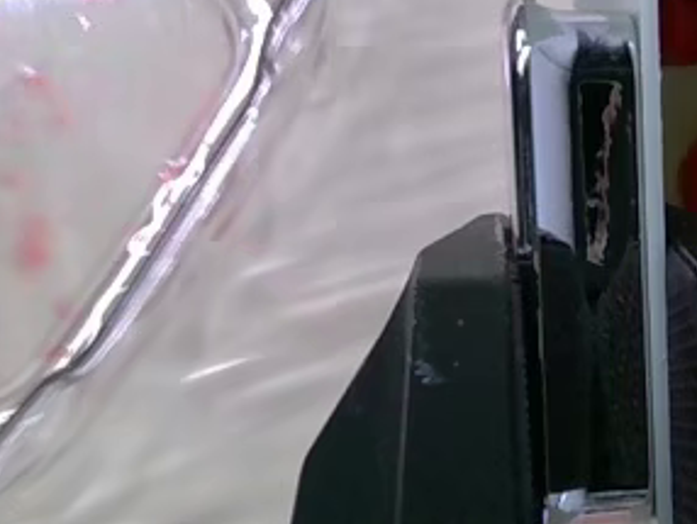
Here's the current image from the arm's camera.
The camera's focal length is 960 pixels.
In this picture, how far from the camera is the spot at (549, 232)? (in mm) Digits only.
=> 78
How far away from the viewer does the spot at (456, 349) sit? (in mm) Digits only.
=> 70
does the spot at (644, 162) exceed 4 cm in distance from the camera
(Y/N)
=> Y
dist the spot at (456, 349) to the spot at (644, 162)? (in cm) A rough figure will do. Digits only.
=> 2
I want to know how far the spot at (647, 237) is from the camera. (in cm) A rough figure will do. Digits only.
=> 8
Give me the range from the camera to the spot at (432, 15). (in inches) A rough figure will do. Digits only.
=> 9
